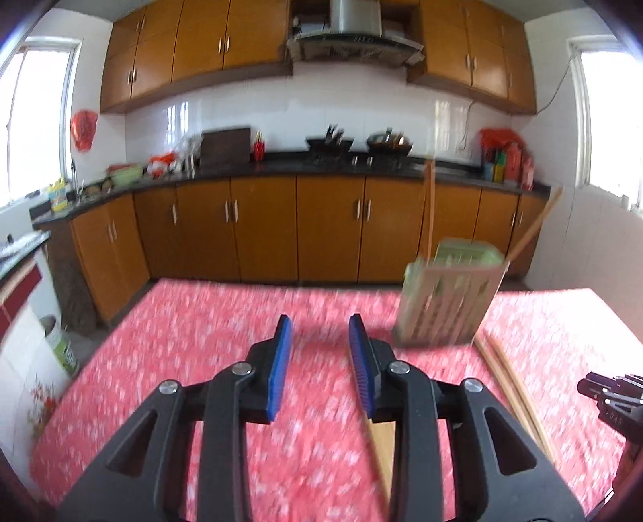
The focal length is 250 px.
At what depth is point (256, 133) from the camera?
1689 millimetres

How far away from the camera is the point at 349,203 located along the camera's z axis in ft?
4.515

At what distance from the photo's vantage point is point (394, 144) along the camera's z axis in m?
1.386

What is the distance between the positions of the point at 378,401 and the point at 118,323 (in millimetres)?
1696

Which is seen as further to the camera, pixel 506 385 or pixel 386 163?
pixel 386 163

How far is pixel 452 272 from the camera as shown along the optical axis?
0.838 ft

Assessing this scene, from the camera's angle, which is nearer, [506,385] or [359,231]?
[506,385]

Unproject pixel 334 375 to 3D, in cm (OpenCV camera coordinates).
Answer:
(1.7, 14.2, 28.8)

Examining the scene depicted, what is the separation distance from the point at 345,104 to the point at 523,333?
1.844 metres

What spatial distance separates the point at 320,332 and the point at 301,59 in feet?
6.246

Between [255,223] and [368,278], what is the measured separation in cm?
79.7

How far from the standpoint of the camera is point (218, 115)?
1609 mm

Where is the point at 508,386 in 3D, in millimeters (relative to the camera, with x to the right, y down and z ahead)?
(257, 170, 233)

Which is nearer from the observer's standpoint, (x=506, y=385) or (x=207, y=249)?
(x=506, y=385)

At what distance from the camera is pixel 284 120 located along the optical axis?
5.404 ft

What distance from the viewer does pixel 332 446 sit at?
19.8 cm

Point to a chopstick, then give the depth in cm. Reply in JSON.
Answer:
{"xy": [380, 446], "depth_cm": 19.3}

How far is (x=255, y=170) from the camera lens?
132.3 cm
